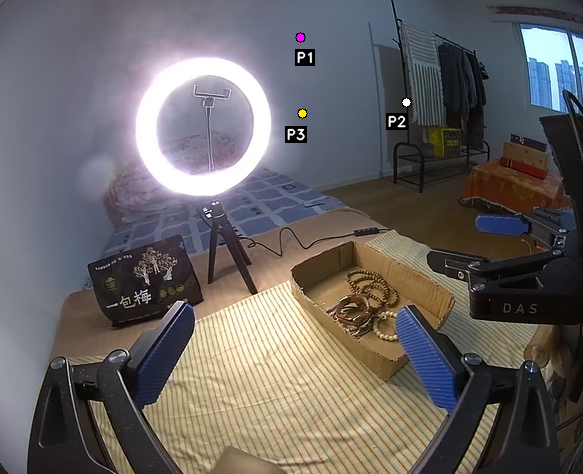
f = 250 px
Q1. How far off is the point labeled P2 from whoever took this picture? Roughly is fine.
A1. 1.6 m

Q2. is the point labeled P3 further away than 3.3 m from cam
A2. no

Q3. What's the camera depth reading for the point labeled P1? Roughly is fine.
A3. 1.4 m

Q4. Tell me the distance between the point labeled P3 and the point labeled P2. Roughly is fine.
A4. 0.8 m

